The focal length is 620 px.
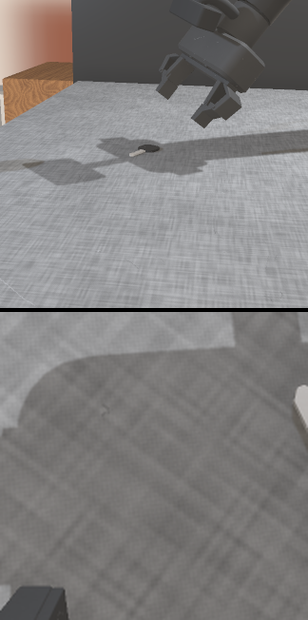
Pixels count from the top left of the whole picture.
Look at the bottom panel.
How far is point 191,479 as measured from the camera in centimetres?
16.3

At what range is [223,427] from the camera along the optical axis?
16.6cm

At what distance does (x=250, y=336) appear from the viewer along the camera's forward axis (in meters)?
0.170

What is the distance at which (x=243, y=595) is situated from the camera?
158 millimetres
